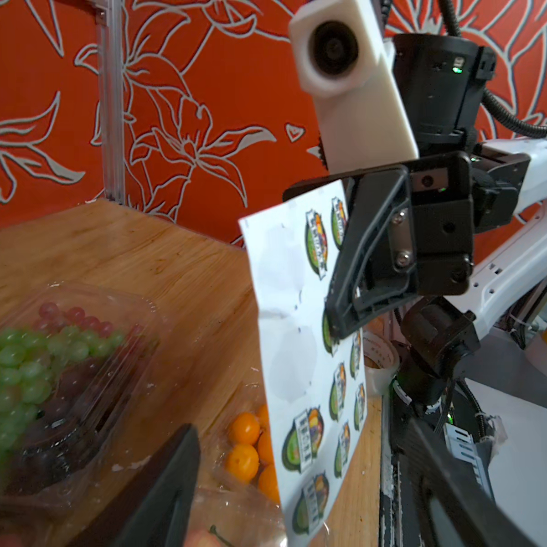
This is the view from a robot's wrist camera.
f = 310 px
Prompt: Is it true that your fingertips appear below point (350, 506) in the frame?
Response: No.

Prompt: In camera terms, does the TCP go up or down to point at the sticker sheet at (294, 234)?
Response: Up.

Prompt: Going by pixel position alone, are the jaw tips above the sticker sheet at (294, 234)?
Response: No.

